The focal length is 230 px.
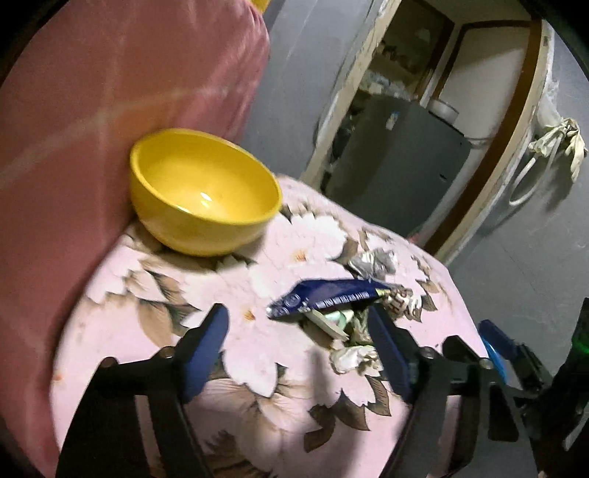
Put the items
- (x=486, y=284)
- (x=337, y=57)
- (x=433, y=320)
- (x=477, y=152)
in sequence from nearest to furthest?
1. (x=433, y=320)
2. (x=337, y=57)
3. (x=486, y=284)
4. (x=477, y=152)

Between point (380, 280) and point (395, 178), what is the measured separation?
3.171 ft

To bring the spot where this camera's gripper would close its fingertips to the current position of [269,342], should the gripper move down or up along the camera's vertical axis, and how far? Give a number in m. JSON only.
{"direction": "down", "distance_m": 0.033}

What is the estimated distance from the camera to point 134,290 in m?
0.128

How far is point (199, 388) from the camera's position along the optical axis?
6.7 centimetres

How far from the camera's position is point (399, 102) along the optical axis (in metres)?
0.847

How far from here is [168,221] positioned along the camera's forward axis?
0.129m

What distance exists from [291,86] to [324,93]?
0.289 feet

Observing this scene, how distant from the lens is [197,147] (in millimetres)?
208

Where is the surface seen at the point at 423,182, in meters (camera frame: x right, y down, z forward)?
(0.672, -0.345, 1.018)

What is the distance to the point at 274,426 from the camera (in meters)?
0.101

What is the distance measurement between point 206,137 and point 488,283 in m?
1.068

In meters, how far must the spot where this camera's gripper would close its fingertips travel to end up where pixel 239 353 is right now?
0.050

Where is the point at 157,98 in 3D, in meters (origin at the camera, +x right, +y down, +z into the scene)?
(-0.109, -0.117, 0.123)

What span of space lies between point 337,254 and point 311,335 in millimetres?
100

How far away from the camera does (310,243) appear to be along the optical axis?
24.2 centimetres

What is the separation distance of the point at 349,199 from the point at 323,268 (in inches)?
41.03

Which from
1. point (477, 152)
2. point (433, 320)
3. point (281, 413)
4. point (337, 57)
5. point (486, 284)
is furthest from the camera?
point (477, 152)

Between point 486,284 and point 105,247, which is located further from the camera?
point 486,284

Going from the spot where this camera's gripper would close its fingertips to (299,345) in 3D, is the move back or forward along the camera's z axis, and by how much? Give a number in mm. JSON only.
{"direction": "forward", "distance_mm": 28}

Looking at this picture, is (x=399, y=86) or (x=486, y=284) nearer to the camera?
(x=486, y=284)

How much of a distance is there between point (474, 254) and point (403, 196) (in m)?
0.479

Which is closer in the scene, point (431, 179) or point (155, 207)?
point (155, 207)

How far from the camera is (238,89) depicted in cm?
28.1

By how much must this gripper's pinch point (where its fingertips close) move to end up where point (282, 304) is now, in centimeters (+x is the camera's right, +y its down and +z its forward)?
(-1.0, 0.9, 3.8)

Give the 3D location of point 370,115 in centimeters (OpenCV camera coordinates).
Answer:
(43.6, -77.0, 110.3)

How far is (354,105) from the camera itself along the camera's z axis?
1.243 metres
